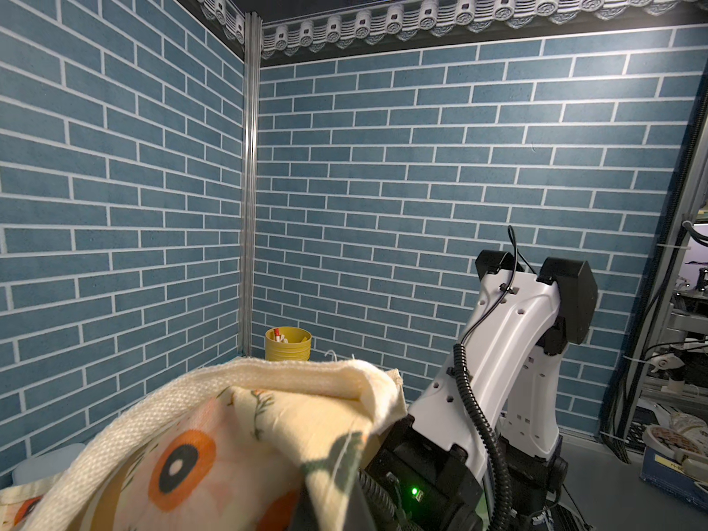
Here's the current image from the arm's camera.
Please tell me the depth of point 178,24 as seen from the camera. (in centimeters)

Estimated at 65.0cm.

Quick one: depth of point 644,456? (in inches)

It's about 26.7in away.

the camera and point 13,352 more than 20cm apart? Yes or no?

Yes

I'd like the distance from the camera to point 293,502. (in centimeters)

Looks like 6.9cm.

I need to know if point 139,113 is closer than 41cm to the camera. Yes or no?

No

